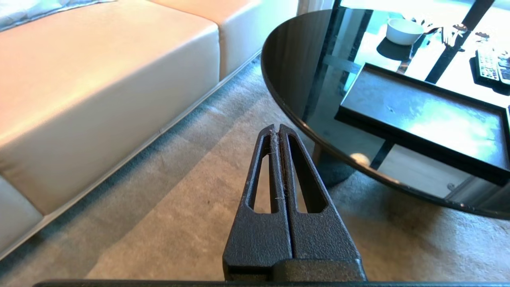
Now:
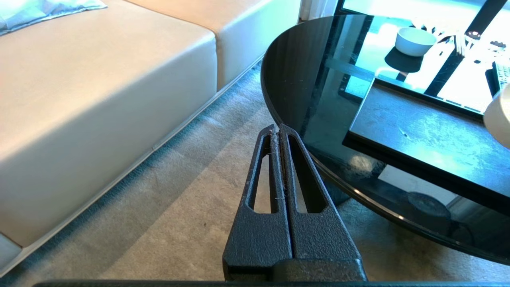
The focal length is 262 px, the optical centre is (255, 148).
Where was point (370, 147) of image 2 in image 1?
[357, 119]
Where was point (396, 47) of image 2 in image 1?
[387, 37]
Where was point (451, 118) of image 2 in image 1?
[433, 97]
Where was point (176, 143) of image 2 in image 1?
[181, 129]
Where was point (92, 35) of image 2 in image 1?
[104, 24]
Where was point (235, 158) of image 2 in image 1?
[236, 143]
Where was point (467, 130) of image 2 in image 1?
[447, 107]
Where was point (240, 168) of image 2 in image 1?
[241, 152]
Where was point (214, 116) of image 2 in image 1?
[216, 106]
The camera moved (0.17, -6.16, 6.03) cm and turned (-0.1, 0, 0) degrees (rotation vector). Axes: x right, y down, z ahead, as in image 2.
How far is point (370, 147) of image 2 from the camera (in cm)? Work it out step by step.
Same point in image 1: (357, 119)
Lens distortion: small
Without the rotation = (357, 119) rotated by (0.1, 0, 0) degrees = (357, 119)
Shift in y = 119 - 147 = -28 px
Pixels from centre = 119 - 148 = -29 px
Depth = (focal length × move down - pixels from centre × move ahead) / shift = (262 × (-6.16) - (-29) × 6.03) / (-28) = (-1613.92 - (-174.87)) / (-28) = -1439.05 / (-28) = 51.4 cm
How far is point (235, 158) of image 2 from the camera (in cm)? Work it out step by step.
Same point in image 1: (236, 143)
Lens distortion: small
Without the rotation = (236, 143) rotated by (0.1, 0, 0) degrees = (236, 143)
Shift in y = 143 - 158 = -15 px
Pixels from centre = 143 - 148 = -5 px
Depth = (focal length × move down - pixels from centre × move ahead) / shift = (262 × (-6.16) - (-5) × 6.03) / (-15) = (-1613.92 - (-30.15)) / (-15) = -1583.77 / (-15) = 105.6 cm
